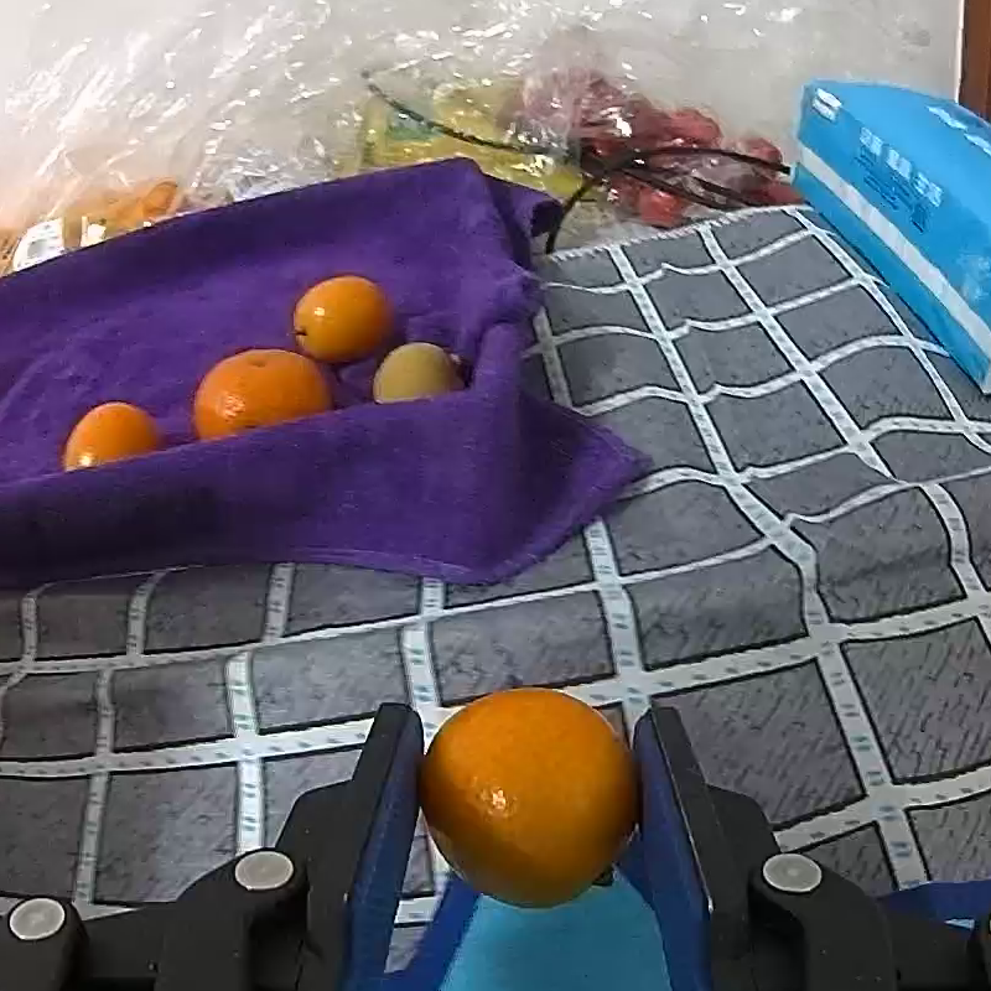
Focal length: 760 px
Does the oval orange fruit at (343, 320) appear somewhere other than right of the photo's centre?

yes

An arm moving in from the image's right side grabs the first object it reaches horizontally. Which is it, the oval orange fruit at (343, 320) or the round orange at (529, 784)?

the round orange

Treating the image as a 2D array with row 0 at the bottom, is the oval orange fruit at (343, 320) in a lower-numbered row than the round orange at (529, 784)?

no

